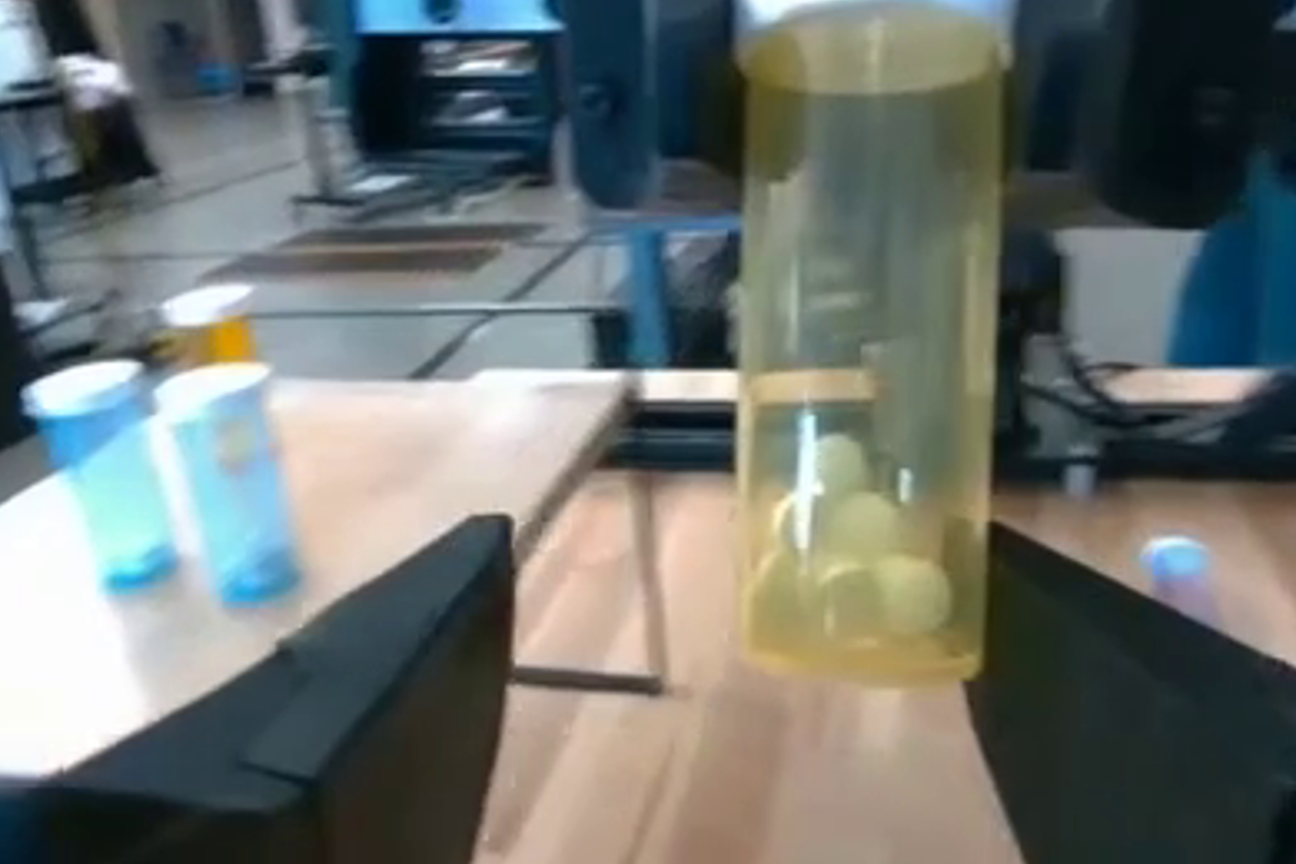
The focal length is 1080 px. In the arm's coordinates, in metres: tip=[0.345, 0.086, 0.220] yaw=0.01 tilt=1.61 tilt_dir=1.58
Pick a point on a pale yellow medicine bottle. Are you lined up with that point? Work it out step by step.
Pale yellow medicine bottle: at (875, 307)
Where the gripper would land if lowered vertically: (754, 571)
Offset right in the picture ~ 0.013 m
Offset up in the picture ~ 0.002 m
Picture right, in the arm's axes = (cos(yaw), sin(yaw)) = (cos(0.01), sin(0.01)) = (1.000, 0.010)
Picture up, in the arm's axes = (-sin(yaw), cos(yaw)) = (-0.010, 1.000)
Move = offset right * picture right + offset up * picture up = 0.013 * (1.000, 0.010) + 0.002 * (-0.010, 1.000) = (0.013, 0.002) m
Goal = tip + move = (0.345, 0.086) + (0.013, 0.002) = (0.358, 0.088) m
Length of the move = sqrt(0.013**2 + 0.002**2) = 0.013 m
Lined up (within 0.02 m)? 0.013 < 0.02, so yes
